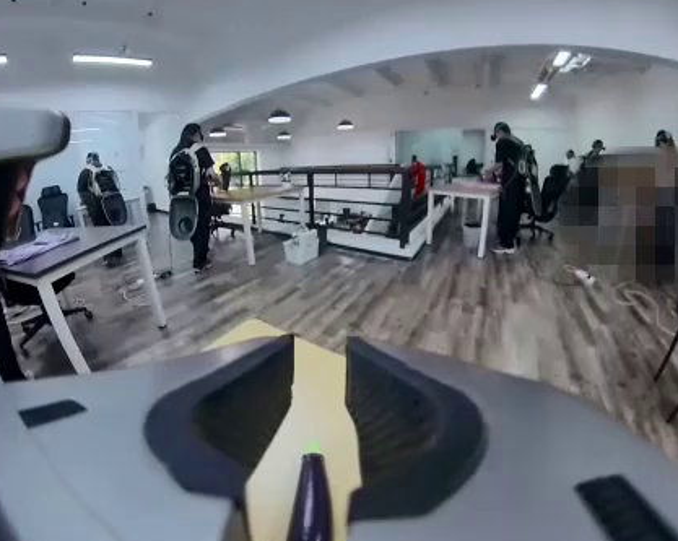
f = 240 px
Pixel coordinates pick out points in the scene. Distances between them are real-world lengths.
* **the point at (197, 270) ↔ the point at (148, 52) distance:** 4.60 m
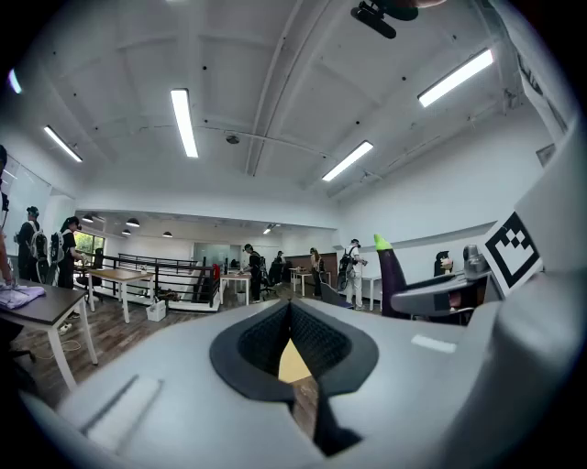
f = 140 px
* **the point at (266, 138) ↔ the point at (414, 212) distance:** 3.35 m
